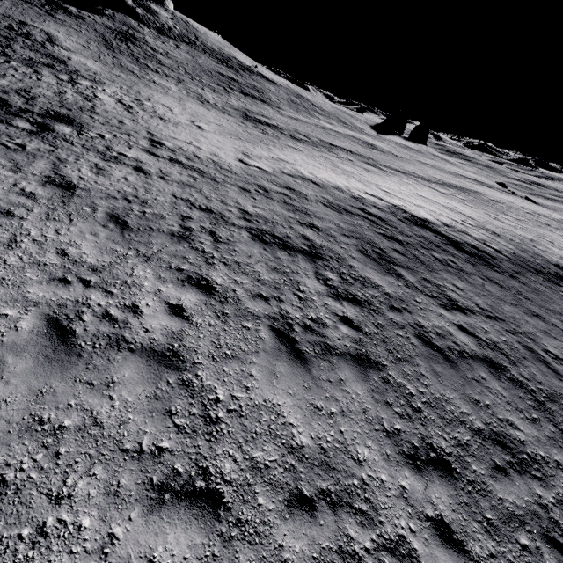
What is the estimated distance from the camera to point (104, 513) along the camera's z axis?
10.7 ft

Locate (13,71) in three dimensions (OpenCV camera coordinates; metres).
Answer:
(-17.28, -13.53, 18.16)

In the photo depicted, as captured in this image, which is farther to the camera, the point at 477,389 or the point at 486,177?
the point at 486,177

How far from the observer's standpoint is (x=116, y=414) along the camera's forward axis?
4.05 metres

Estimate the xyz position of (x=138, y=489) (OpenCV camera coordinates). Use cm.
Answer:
(-178, 260, 351)

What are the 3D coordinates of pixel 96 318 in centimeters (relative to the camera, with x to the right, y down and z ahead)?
(-338, 68, 514)

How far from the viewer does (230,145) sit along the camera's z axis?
1898cm

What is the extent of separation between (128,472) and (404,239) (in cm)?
1264

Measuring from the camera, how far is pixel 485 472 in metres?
5.20

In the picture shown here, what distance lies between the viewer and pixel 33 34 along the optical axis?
90.5 feet

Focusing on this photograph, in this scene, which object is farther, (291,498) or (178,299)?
(178,299)

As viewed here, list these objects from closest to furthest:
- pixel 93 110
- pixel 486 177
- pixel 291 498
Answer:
pixel 291 498, pixel 93 110, pixel 486 177

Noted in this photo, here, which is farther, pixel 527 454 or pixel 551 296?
pixel 551 296

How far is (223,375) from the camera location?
5.03 meters

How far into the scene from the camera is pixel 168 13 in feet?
198

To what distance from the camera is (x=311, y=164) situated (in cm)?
2092

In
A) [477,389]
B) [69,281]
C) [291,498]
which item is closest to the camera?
[291,498]

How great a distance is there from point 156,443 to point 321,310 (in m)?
4.58

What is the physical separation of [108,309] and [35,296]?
1241mm

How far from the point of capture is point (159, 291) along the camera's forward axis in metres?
6.16

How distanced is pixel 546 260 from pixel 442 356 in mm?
14596

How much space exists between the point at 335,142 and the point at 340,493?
36.4m

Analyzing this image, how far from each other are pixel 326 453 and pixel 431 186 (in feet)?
93.6
